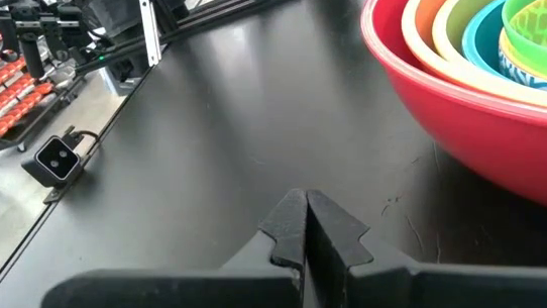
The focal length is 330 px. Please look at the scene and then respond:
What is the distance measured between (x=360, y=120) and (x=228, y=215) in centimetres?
14.8

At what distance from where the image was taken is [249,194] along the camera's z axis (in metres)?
0.28

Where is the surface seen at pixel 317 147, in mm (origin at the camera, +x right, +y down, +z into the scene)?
(40, -6, 298)

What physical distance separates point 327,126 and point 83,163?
344mm

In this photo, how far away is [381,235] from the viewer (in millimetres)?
214

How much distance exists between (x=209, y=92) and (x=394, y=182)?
0.31 meters

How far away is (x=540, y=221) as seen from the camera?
0.613 ft

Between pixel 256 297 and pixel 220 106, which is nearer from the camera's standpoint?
pixel 256 297

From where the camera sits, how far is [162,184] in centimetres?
34.0

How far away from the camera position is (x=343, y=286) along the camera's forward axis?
0.210 feet

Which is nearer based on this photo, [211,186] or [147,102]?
[211,186]

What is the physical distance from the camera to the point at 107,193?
1.200 feet

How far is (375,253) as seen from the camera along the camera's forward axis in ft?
0.21

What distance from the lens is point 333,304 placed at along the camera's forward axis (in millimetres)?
72

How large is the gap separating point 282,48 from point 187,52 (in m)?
0.25

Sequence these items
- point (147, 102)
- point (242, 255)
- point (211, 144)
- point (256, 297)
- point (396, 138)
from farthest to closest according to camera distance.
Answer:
point (147, 102)
point (211, 144)
point (396, 138)
point (242, 255)
point (256, 297)

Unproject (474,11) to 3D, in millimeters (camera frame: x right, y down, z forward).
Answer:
(143, -101, 231)
